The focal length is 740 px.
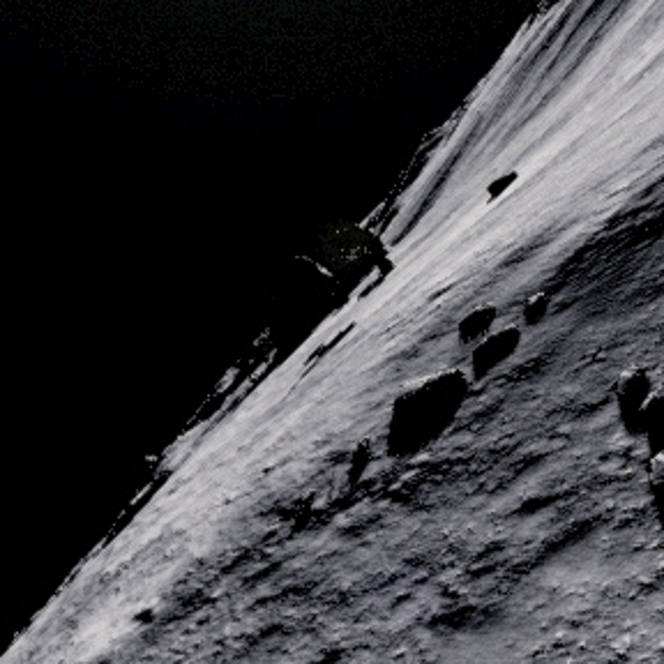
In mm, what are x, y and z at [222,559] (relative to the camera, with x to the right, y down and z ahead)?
(-2560, 5441, 17240)

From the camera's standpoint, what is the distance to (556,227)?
19168 mm

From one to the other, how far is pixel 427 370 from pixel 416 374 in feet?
1.37

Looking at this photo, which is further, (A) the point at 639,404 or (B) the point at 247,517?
(B) the point at 247,517

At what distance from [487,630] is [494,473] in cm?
333

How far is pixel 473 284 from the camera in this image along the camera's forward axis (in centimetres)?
2022

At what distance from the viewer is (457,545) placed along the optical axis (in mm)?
10557

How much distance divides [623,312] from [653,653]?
24.1ft

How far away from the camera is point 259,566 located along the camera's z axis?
49.7ft

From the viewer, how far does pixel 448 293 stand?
2148 centimetres

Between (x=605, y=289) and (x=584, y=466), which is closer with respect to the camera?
(x=584, y=466)

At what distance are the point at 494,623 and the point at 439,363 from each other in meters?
9.23

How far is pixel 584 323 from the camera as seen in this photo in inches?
535

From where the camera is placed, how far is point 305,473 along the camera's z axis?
58.8 ft

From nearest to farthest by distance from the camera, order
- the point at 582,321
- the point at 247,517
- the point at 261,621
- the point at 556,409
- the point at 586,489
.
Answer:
1. the point at 586,489
2. the point at 556,409
3. the point at 261,621
4. the point at 582,321
5. the point at 247,517

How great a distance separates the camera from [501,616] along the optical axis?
8609 mm

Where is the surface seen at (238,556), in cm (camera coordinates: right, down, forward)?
(-209, 518, 1656)

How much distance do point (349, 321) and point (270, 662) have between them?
113ft

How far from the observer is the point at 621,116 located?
26643mm

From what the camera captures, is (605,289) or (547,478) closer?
(547,478)

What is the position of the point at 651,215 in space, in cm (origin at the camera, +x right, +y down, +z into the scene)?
(670, -237, 1532)

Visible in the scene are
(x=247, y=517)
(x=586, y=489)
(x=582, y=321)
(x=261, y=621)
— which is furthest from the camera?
(x=247, y=517)

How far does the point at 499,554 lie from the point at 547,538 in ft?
2.49
